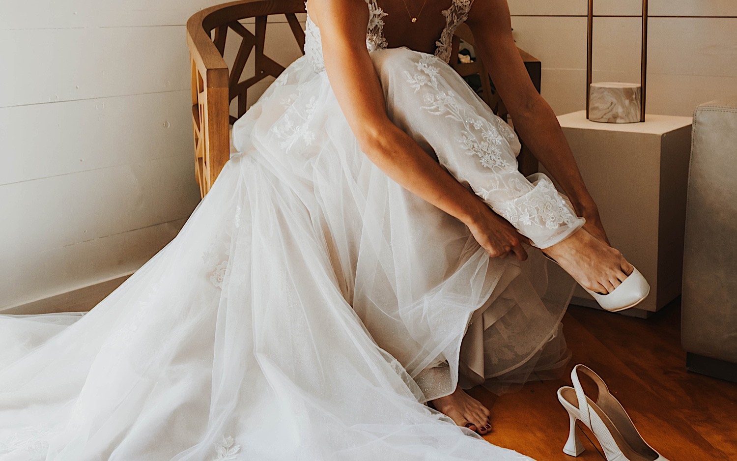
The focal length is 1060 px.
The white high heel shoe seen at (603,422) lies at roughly 164.1 centimeters from the camera.
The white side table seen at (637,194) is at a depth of 215.4 centimeters.
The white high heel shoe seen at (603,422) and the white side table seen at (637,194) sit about 65.7 centimeters from each other.
